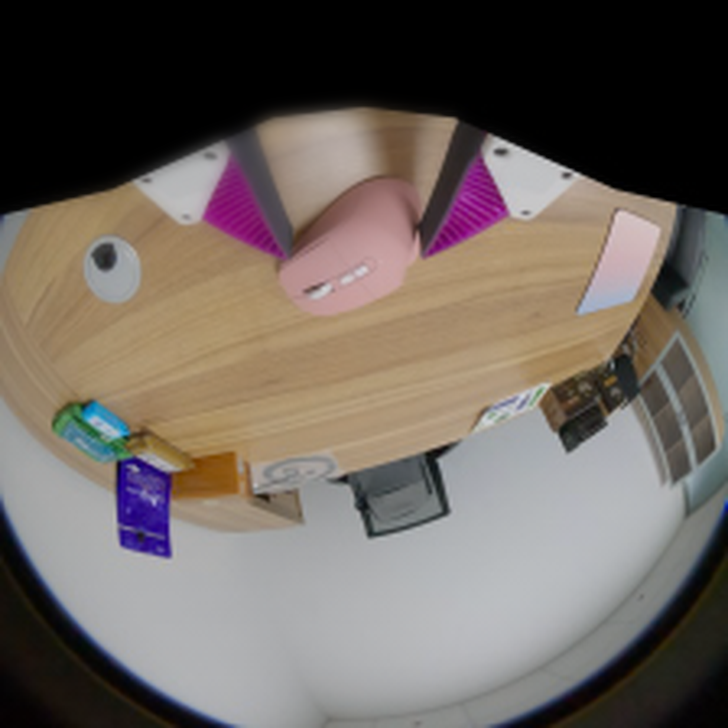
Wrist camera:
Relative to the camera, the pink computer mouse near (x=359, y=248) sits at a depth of 17.3 cm.
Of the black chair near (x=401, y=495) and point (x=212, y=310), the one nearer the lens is point (x=212, y=310).
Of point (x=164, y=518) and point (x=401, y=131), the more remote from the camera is point (x=164, y=518).
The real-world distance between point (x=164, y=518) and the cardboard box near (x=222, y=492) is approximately 14.9 cm.
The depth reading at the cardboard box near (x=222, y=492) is 39.6 cm.
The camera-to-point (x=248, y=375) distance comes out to 29.7 cm.
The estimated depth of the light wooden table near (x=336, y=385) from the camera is 35.1 cm.
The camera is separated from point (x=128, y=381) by 24.6 cm.
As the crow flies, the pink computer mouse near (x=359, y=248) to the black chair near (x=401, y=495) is 117.6 cm.
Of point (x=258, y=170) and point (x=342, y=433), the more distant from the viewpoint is point (x=342, y=433).
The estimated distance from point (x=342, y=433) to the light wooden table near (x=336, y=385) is 15.0 cm.
